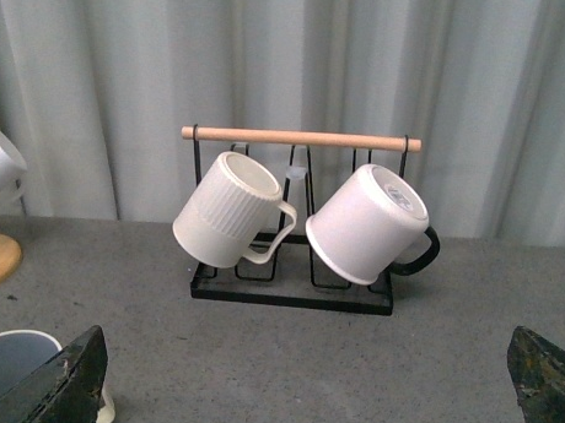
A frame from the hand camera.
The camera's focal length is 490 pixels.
**Question:** What distance separates the spot at pixel column 339, row 348 from the camera?
A: 48.9 cm
B: 34.1 cm
C: 23.8 cm
**Answer:** A

**Question:** What distance separates the spot at pixel column 184, row 301 from the camera?
A: 83.8 cm
B: 54.4 cm
**Answer:** B

**Question:** What distance separates the spot at pixel column 364, row 326 from the camera?
A: 51.8 cm
B: 239.5 cm
C: 515.1 cm
D: 111.4 cm
**Answer:** A

**Question:** What distance separates the spot at pixel column 200, row 330 from the camera?
A: 241.4 cm
B: 110.4 cm
C: 50.5 cm
**Answer:** C

**Question:** What distance separates the spot at pixel column 442, row 23 from the camera?
A: 198.3 cm
B: 32.5 cm
C: 108.6 cm
D: 59.4 cm
**Answer:** D

